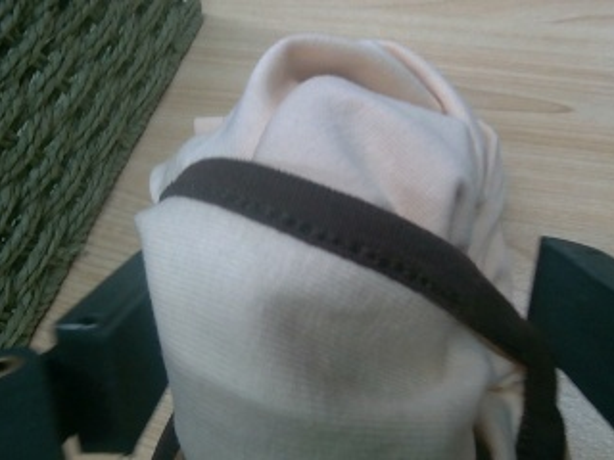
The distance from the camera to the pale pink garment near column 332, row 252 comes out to 5.1 cm.
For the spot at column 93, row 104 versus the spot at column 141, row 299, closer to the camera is the spot at column 141, row 299.
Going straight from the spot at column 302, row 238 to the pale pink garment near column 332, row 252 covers 0.4 cm.
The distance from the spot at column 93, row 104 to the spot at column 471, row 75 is 14.7 cm.
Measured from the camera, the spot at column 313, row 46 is 9.6 cm away.
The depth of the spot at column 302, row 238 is 5.2 cm.
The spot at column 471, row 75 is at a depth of 16.7 cm.
